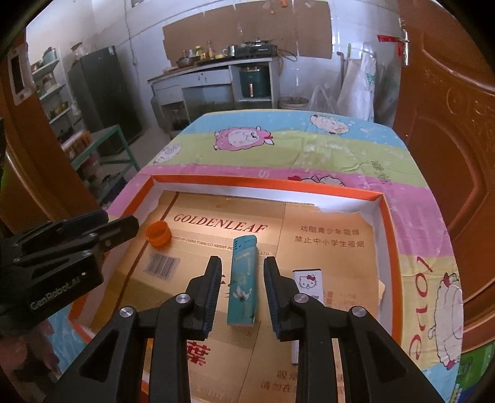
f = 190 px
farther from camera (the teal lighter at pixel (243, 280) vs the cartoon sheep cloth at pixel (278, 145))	The cartoon sheep cloth
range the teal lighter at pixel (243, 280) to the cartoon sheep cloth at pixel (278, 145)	24.6 centimetres
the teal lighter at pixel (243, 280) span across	2.3 centimetres
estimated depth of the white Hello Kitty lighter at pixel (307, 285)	13.9 centimetres
